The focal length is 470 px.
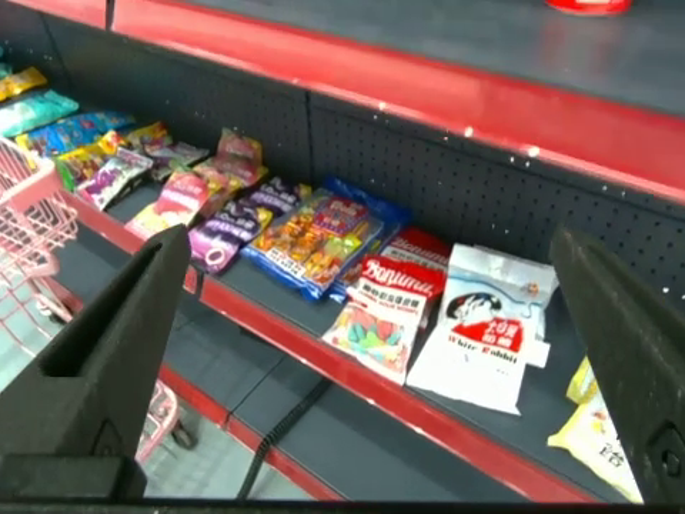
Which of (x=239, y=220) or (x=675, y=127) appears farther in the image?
(x=239, y=220)

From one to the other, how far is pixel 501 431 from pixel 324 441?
1.642 ft

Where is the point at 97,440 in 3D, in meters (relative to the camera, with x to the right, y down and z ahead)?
(-0.039, 0.029, 0.073)

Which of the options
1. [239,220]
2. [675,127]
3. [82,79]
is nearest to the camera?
[675,127]

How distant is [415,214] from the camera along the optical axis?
823 millimetres

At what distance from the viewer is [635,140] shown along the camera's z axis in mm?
269

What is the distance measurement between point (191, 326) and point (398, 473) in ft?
1.99

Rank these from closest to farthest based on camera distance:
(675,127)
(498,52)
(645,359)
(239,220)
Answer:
(645,359), (675,127), (498,52), (239,220)

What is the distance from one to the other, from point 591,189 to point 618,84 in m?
0.37

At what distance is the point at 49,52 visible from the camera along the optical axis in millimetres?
1204

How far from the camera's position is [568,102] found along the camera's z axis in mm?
281

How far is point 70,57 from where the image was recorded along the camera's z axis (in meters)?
1.16

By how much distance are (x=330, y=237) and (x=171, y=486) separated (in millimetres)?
698

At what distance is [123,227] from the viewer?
842mm

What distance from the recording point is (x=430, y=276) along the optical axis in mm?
689

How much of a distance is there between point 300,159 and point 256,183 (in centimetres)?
10.1

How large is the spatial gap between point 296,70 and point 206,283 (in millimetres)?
473

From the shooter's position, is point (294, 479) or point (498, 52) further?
point (294, 479)

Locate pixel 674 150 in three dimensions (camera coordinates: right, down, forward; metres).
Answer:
(0.182, -0.059, 0.261)

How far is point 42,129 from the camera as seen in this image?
1023mm

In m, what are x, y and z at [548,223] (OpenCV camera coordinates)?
(0.299, -0.048, 0.685)

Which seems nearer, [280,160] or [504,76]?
[504,76]

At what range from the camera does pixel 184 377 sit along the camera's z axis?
1.09 meters
